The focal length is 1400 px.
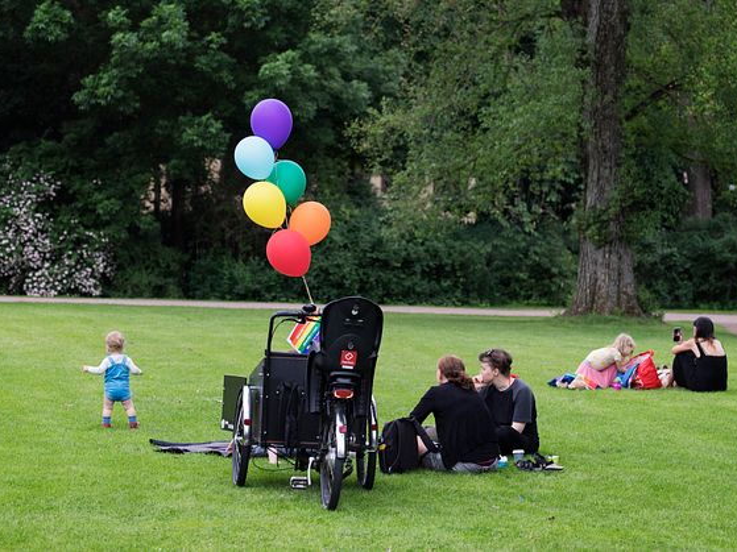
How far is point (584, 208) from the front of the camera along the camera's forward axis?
31856 millimetres

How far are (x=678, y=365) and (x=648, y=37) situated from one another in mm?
14293

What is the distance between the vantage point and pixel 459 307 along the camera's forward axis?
41041 millimetres

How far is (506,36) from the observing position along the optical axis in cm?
3214

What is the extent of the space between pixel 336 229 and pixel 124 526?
32.4 meters

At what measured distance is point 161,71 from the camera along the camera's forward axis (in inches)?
1488

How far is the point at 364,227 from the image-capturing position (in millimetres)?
41446

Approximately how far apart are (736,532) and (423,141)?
2410cm

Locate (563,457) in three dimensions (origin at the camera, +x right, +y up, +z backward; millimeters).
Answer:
(1688, -1574, -12167)

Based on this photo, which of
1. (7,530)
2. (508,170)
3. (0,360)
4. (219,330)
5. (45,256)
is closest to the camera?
(7,530)

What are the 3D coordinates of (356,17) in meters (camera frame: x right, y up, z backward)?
(-0.28, 5.99, -32.50)

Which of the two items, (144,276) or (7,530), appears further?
(144,276)

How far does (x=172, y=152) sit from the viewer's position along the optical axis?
39.4m

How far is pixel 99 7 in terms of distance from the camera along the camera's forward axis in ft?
124

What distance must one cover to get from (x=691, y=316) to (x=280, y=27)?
13600 millimetres

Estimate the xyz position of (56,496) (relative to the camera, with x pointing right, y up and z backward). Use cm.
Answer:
(-216, -152, -966)

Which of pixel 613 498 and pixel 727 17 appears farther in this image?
pixel 727 17

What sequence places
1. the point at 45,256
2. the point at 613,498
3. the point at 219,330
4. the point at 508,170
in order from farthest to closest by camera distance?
the point at 45,256 → the point at 508,170 → the point at 219,330 → the point at 613,498

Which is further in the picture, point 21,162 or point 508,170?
point 21,162

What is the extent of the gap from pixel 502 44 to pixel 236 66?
950cm

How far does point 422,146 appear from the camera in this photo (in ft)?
107

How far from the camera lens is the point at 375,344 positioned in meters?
9.55

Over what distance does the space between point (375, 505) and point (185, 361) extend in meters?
10.4
